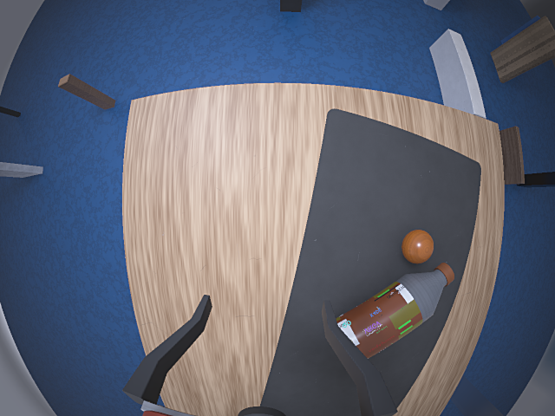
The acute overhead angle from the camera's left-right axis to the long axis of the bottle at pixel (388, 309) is 30°.
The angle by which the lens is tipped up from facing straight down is 2°.
